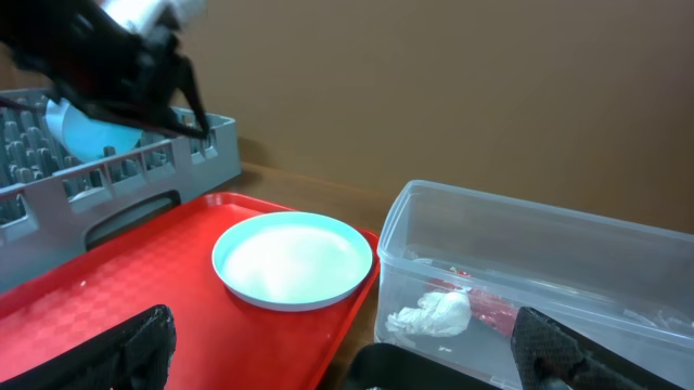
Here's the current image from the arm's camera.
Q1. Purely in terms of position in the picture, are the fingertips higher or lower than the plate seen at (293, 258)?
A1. lower

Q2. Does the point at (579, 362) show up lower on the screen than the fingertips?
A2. yes

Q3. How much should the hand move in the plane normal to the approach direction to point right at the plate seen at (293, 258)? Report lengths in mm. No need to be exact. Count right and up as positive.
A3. [-63, -176]

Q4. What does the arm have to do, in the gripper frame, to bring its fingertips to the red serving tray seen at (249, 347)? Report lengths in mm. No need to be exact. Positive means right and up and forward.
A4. [-83, -178, 150]

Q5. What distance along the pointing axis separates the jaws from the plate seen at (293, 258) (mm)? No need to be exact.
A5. 282

